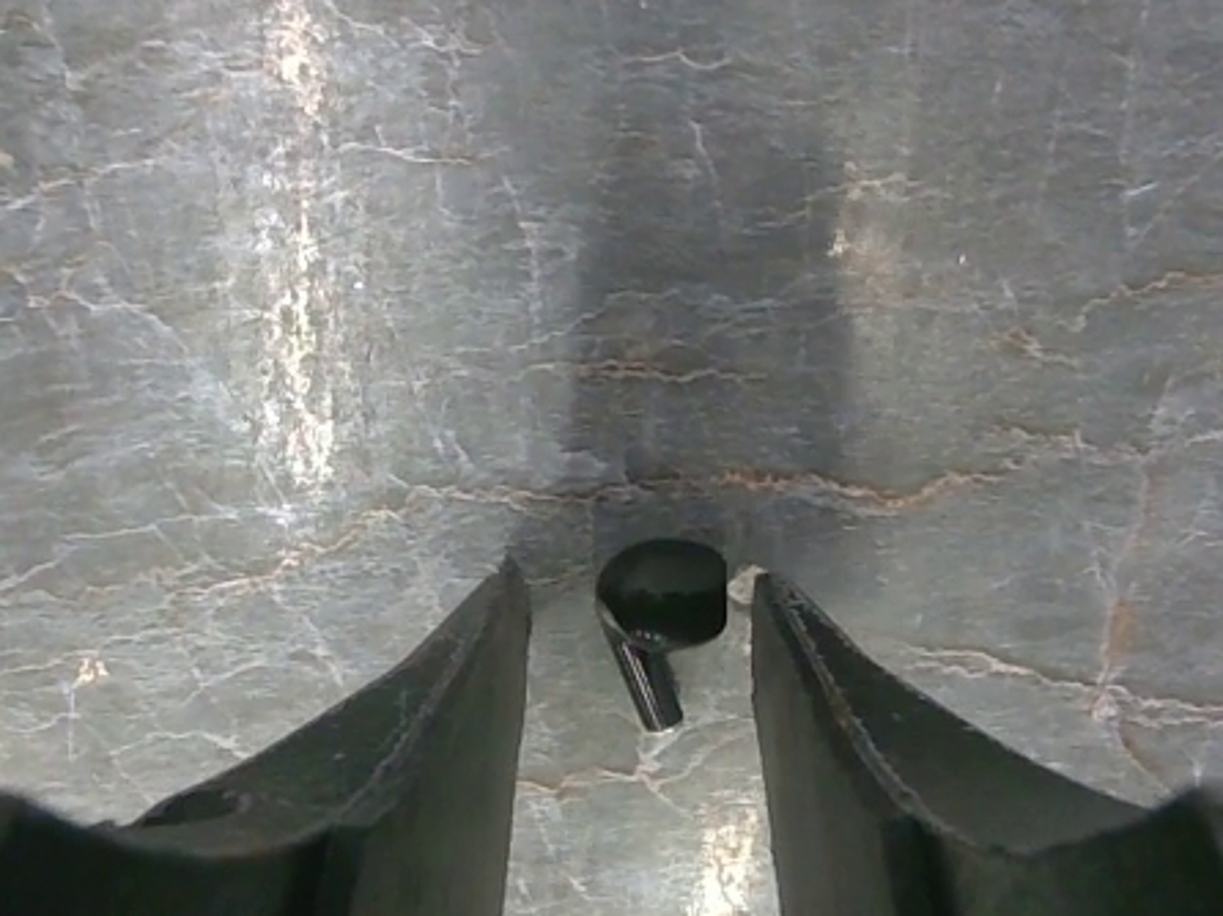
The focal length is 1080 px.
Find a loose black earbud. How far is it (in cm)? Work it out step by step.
Pixel: (662, 591)
Edges: (607, 634), (719, 634)
Size in the image = 719 − 607 = 112 px
True size ≈ 1.5 cm
Depth = focal length × true size / size in the image = 1080 × 1.5 / 112 = 14.5 cm
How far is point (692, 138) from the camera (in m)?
0.130
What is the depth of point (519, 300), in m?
0.137
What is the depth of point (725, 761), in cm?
16.3
